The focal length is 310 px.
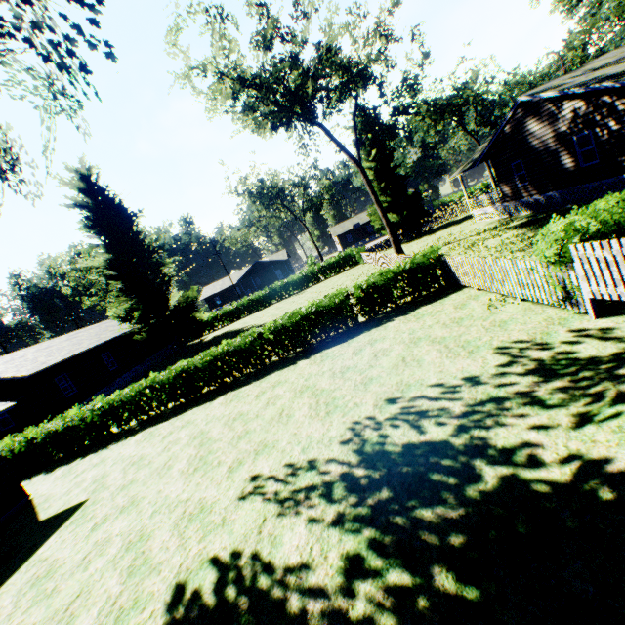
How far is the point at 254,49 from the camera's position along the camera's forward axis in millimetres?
22312

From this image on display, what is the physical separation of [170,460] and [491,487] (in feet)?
30.0

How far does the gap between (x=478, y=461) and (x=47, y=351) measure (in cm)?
3066

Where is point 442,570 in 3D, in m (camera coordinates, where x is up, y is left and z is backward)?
(-3.07, -1.55, -3.71)

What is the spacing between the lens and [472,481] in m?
4.61

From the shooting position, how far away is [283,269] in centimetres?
6850

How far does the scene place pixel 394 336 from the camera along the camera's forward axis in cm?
1130

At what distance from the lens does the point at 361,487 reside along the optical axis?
17.8 ft

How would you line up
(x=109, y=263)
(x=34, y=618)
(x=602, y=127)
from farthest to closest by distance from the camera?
(x=109, y=263), (x=602, y=127), (x=34, y=618)

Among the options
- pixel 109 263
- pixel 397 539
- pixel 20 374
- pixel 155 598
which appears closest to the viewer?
pixel 397 539

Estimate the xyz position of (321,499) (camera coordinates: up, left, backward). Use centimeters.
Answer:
(-334, -17, -558)

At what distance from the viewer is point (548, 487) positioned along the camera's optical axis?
406 centimetres

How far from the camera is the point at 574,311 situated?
7.44m

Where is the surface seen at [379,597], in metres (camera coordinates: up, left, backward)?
(-3.41, -0.80, -3.75)

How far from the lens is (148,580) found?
5.60 meters

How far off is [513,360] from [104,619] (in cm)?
905

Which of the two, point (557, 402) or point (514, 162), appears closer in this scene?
point (557, 402)

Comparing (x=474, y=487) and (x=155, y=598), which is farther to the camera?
(x=155, y=598)

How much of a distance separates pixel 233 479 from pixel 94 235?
32289 mm

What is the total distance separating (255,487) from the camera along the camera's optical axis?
6.72 m

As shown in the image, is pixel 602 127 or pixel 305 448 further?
pixel 602 127

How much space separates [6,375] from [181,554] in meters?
21.3

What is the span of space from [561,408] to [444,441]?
1.91 meters
